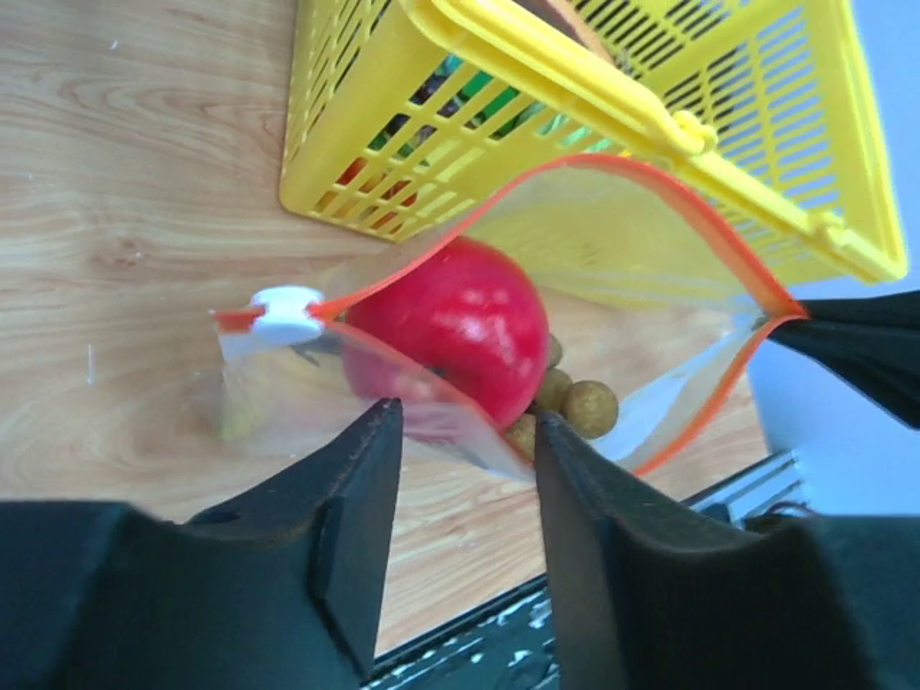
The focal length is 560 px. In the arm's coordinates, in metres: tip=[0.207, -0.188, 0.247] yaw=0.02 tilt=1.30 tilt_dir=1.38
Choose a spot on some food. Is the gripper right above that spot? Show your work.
Food: at (465, 315)
Going straight down, the gripper lands at: (453, 423)
Offset right in the image ≈ 0.017 m
Offset up in the image ≈ 0.045 m
Image right, in the arm's axes = (cos(yaw), sin(yaw)) = (cos(0.02), sin(0.02)) = (1.000, 0.020)
Image up, in the arm's axes = (-sin(yaw), cos(yaw)) = (-0.020, 1.000)
Move = offset right × image right + offset up × image up = 0.017 × (1.000, 0.020) + 0.045 × (-0.020, 1.000) = (0.016, 0.045) m
Goal = tip + move = (0.207, -0.188) + (0.016, 0.045) = (0.223, -0.143) m
Distance to move = √(0.016² + 0.045²) = 0.048 m
Lined up (within 0.02 m)? 0.048 ≥ 0.02, so no
